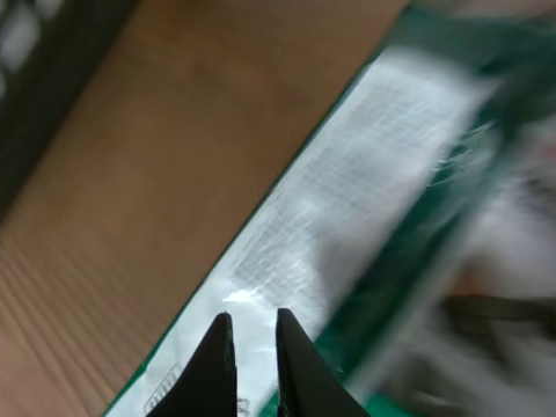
The point at (499, 366) lies at roughly 12.2 cm from the camera.
The range from the camera to the point at (498, 363) is 12.3 cm.
From where the picture was taken, the point at (101, 81) is about 24.6 cm away.
Looking through the camera, the point at (513, 55) is about 15.8 cm away.
